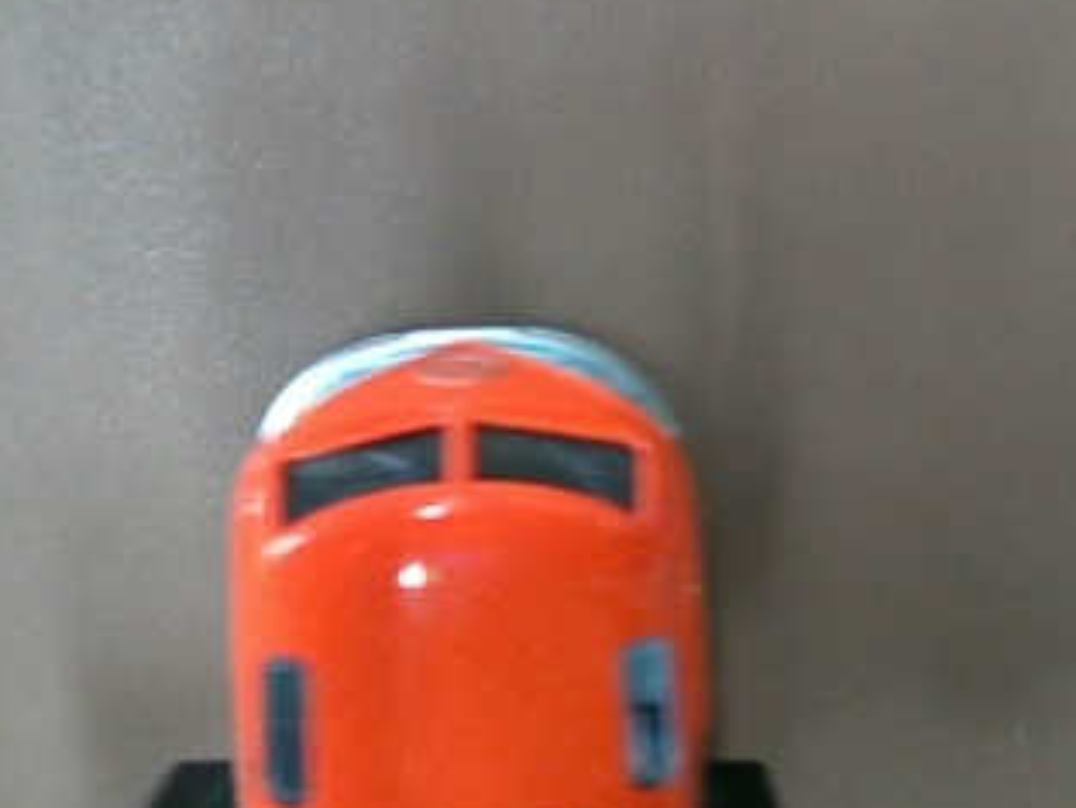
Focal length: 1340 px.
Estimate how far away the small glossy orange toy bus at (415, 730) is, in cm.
13.2
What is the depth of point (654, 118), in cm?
16.7
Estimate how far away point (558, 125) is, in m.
0.17
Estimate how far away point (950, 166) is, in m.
0.17
